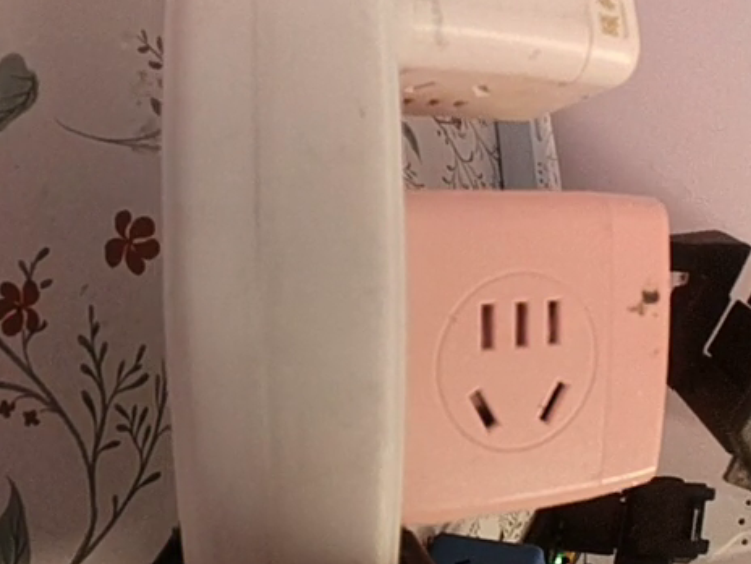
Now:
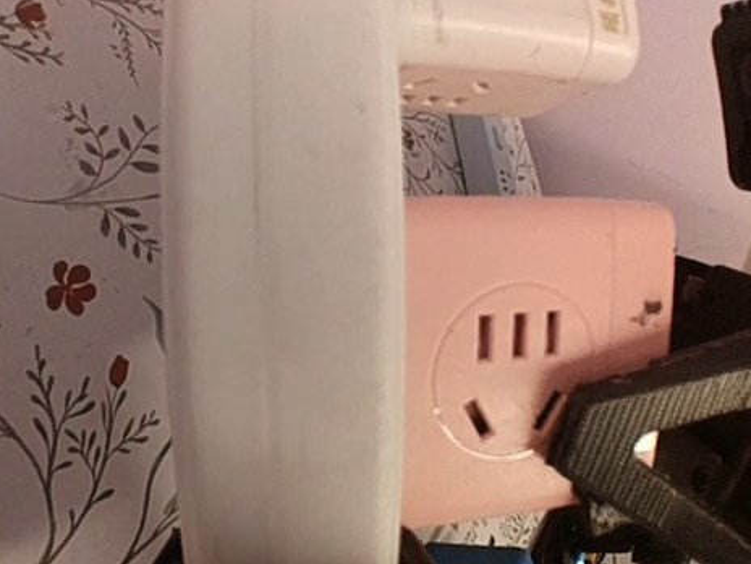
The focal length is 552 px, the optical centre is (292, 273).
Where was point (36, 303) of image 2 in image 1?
[94, 258]
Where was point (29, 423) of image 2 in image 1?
[77, 396]
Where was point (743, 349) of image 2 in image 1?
moved
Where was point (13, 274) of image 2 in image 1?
[71, 222]
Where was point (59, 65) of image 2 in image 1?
out of view
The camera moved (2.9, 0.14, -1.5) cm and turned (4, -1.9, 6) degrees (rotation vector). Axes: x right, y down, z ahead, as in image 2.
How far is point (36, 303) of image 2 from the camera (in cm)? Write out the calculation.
In image 1: (94, 258)
Lens distortion: too large to triangulate
Depth by eye: about 14.6 cm
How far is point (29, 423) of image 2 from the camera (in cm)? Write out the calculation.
In image 1: (77, 396)
Lens distortion: too large to triangulate
Depth by eye: about 13.7 cm
